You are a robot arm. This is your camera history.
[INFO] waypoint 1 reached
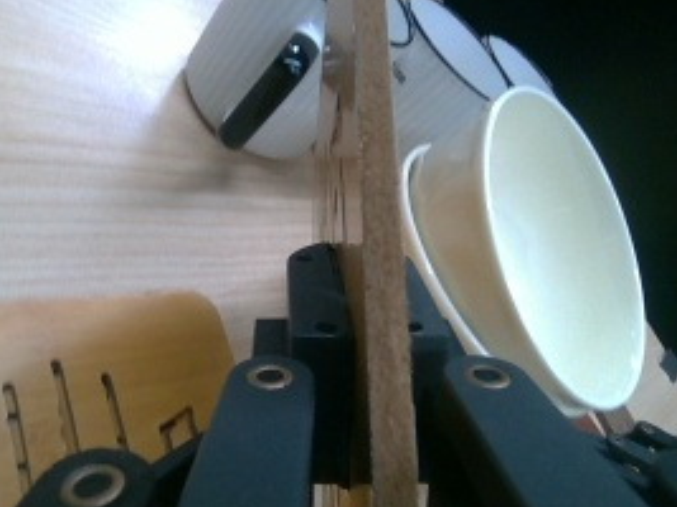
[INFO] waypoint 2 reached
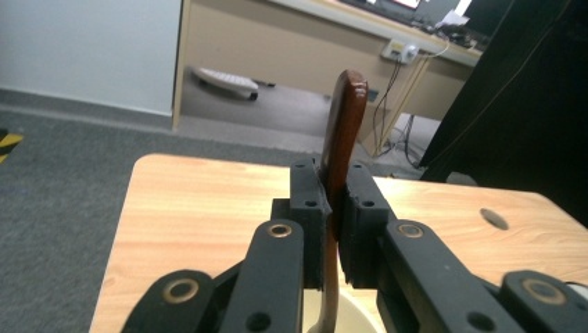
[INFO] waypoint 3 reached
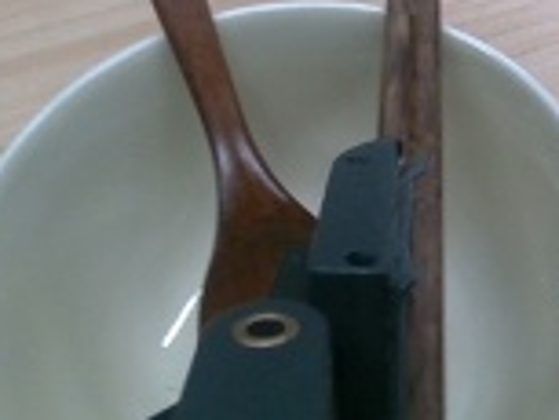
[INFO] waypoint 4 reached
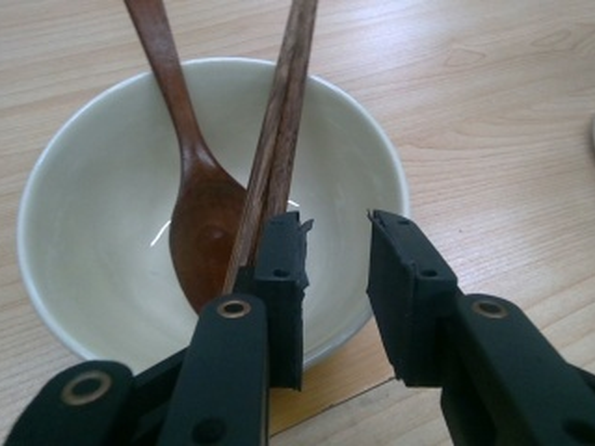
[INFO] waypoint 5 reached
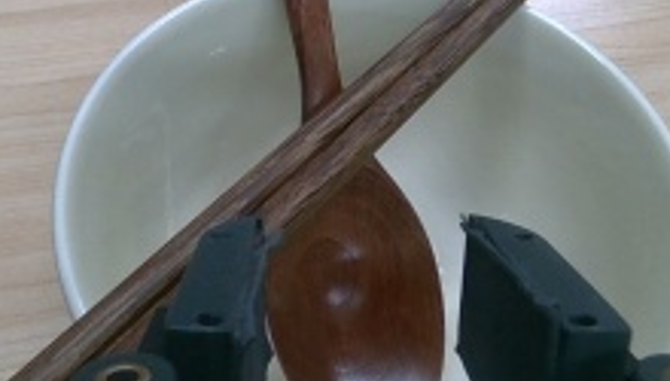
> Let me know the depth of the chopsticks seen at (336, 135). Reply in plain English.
That's 11.9 centimetres.
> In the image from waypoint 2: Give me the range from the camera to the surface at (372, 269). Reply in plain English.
Somewhere near 8.3 centimetres.
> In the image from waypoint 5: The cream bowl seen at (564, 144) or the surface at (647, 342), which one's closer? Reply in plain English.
the surface at (647, 342)
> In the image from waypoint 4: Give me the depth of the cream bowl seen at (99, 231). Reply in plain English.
Close to 15.0 centimetres.
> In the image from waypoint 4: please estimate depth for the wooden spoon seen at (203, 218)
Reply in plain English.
About 15.2 centimetres from the camera.
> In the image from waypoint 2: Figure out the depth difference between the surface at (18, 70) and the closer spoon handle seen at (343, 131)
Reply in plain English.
106.1 centimetres behind.
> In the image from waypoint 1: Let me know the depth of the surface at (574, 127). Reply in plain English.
It's 24.0 centimetres away.
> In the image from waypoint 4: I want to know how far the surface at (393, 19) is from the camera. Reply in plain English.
Approximately 28.0 centimetres.
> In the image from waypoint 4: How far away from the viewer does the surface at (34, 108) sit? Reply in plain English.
The surface at (34, 108) sits about 22.8 centimetres away.
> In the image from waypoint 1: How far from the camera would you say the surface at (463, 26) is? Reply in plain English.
Depth: 35.3 centimetres.
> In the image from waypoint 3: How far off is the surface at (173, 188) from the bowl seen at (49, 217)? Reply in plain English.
I get 3.0 centimetres.
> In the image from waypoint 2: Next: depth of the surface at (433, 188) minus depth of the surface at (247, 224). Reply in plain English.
The surface at (433, 188) is farther by 19.9 centimetres.
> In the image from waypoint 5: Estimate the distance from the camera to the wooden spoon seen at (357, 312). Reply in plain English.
Looks like 15.2 centimetres.
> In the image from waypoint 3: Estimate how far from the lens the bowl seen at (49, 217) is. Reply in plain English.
17.0 centimetres or so.
